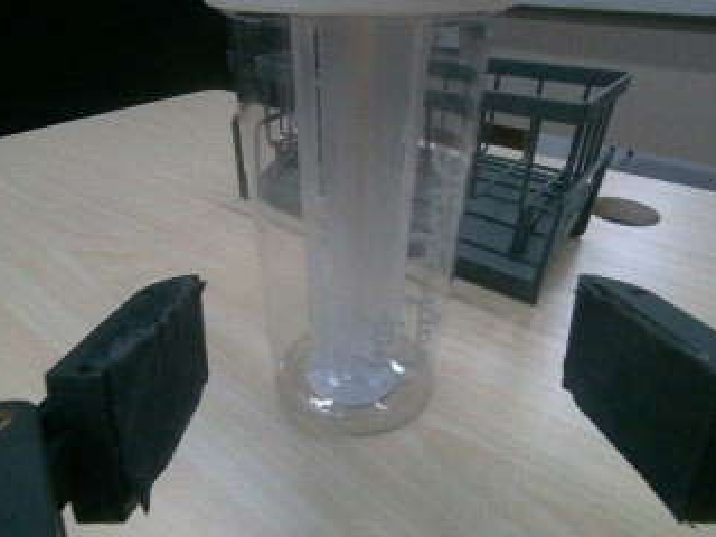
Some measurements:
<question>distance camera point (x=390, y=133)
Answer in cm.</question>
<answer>13.2 cm</answer>
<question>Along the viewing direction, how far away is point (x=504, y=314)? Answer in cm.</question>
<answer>25.9 cm</answer>
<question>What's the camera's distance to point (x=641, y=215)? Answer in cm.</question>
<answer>35.9 cm</answer>
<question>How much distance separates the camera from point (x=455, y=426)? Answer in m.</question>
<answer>0.197 m</answer>
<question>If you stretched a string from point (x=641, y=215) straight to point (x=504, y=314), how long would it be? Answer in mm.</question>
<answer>175 mm</answer>
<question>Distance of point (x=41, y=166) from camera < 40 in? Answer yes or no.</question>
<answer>yes</answer>
